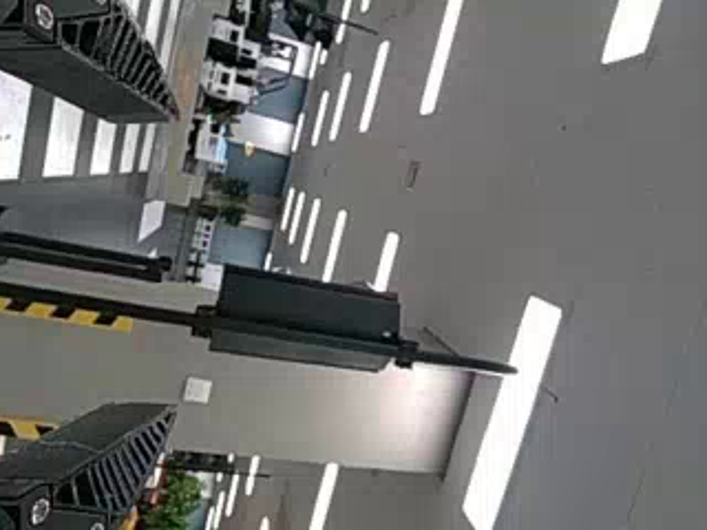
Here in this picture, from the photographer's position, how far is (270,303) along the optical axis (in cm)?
174.0

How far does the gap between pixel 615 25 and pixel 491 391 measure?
6.270 feet

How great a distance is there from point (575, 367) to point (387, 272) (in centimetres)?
250.1

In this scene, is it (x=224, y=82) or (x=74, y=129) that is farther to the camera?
(x=224, y=82)

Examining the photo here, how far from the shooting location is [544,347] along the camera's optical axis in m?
2.243

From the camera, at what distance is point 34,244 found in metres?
2.354

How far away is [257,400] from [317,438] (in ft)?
1.311

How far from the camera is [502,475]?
2343 millimetres

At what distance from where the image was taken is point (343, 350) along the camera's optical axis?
5.790ft

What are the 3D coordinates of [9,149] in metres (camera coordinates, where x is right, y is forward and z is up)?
(-1.658, 2.289, 0.561)

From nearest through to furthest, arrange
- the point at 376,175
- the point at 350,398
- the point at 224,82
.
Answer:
the point at 350,398
the point at 376,175
the point at 224,82

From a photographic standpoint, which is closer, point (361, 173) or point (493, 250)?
point (493, 250)

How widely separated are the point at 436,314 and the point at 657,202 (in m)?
1.760

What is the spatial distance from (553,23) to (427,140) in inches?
61.30

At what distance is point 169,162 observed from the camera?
629.0 centimetres

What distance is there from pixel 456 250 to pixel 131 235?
4.078 m

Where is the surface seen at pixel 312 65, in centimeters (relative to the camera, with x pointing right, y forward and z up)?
(-88.4, 1031.0, 433.6)

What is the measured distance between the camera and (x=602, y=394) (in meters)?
1.885

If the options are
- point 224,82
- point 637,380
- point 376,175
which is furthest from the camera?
point 224,82

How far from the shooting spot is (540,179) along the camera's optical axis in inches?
99.98

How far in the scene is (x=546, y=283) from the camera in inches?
91.59

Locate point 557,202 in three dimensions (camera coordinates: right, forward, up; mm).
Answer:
(1020, 2376, 315)

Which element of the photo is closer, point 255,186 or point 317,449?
point 317,449
